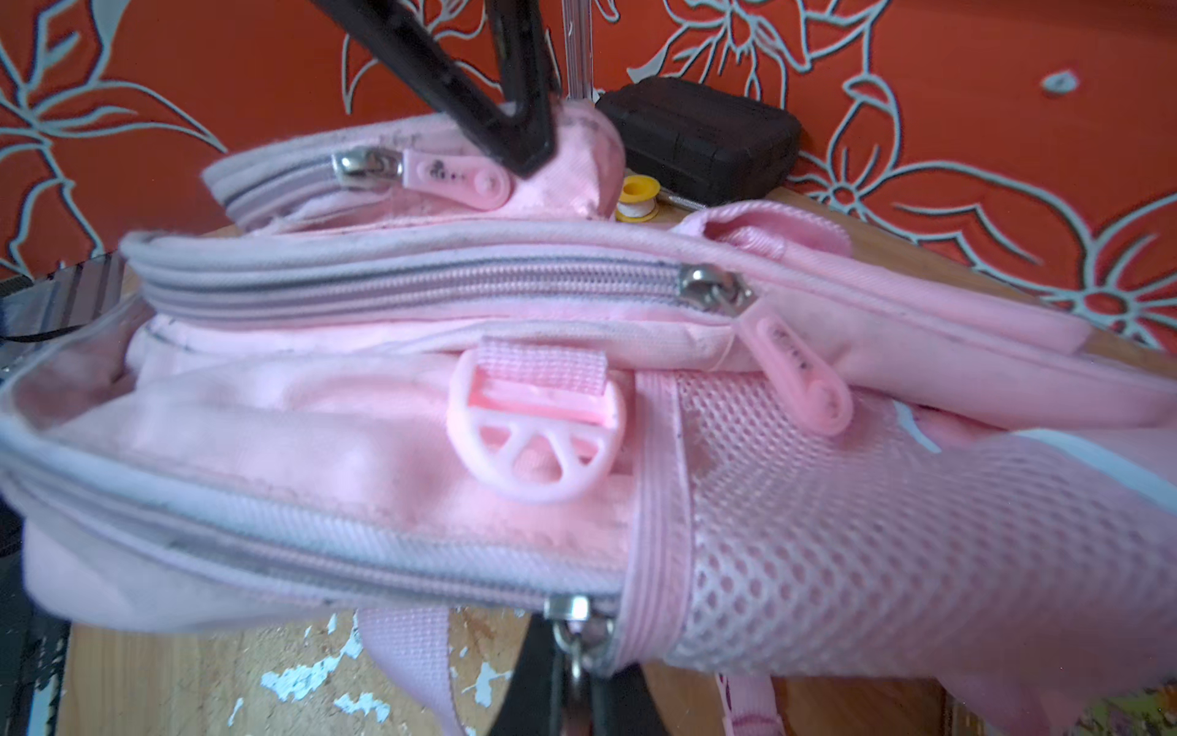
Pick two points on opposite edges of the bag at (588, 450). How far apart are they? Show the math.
Actual span: about 13.9 cm
Edge pixels: (587, 668), (590, 107)
Apparent span = sqrt((590 - 587)^2 + (668 - 107)^2) = 561 px
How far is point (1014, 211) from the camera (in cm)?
37.3
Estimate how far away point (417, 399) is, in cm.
8.6
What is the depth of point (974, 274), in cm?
39.0
